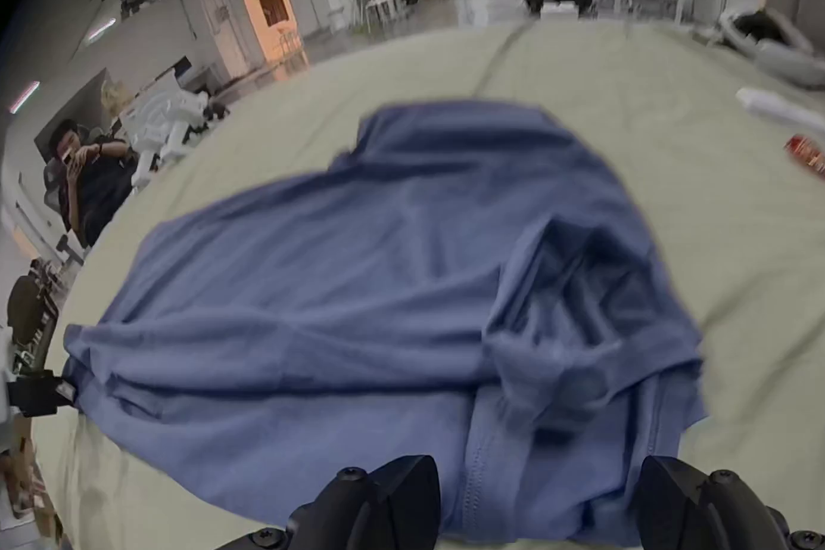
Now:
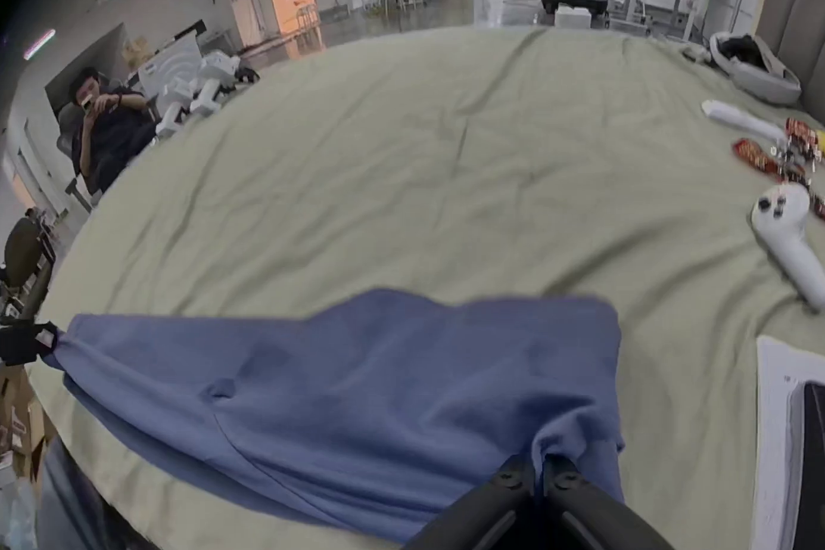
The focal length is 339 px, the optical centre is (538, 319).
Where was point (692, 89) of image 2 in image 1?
[717, 76]
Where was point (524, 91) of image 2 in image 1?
[517, 94]
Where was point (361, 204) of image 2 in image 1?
[306, 290]
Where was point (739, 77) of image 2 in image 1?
[763, 58]
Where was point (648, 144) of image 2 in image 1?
[691, 153]
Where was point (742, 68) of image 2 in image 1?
[763, 47]
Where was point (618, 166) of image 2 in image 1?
[661, 192]
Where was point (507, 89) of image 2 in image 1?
[495, 95]
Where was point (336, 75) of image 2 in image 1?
[299, 103]
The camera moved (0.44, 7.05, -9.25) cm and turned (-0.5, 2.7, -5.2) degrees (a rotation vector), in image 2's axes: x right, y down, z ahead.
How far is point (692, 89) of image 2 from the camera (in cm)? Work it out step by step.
Same point in image 1: (717, 76)
Lens distortion: too large to triangulate
Depth ~ 46.3 cm
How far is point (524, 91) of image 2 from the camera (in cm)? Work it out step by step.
Same point in image 1: (517, 94)
Lens distortion: too large to triangulate
Depth ~ 40.5 cm
